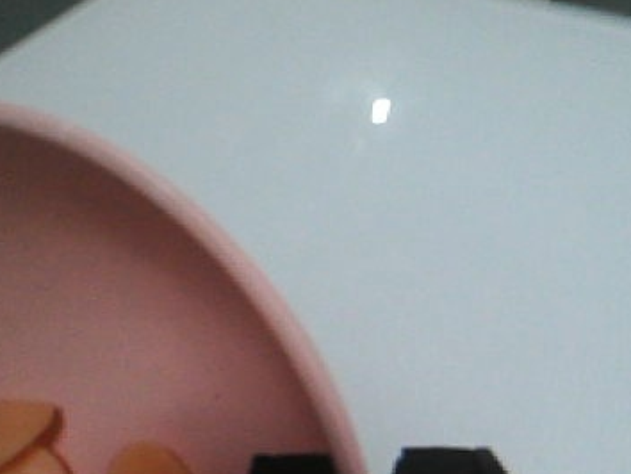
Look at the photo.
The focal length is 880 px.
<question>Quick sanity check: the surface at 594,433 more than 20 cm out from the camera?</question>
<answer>yes</answer>
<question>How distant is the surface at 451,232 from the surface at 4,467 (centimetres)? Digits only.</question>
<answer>38.4</answer>
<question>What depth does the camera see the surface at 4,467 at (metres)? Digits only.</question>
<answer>0.157</answer>
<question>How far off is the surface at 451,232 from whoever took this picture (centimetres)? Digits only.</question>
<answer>51.4</answer>
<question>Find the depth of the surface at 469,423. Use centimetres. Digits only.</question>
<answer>40.8</answer>
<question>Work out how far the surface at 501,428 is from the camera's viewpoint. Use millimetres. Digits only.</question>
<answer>404</answer>
